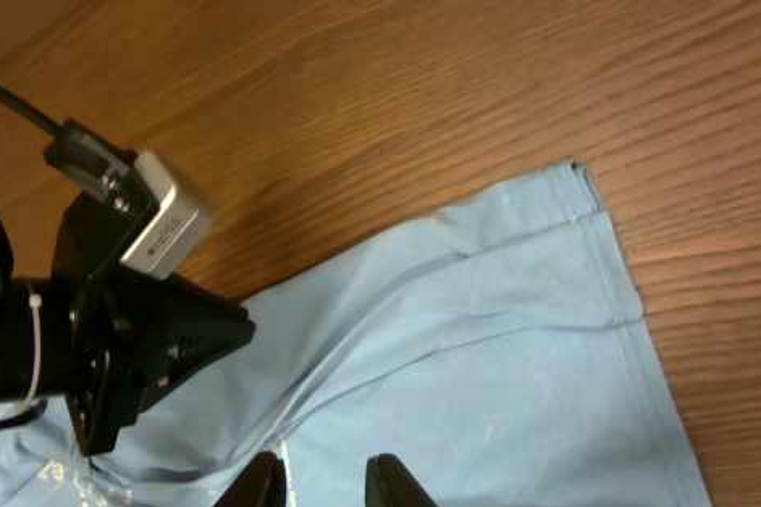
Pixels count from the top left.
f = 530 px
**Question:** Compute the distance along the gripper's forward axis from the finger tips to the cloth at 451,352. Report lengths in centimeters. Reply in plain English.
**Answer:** Looks like 21.3 cm.

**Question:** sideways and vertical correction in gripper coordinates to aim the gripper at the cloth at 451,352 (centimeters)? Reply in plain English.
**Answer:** The gripper should go 8.0 cm to the right and 10.3 cm down.

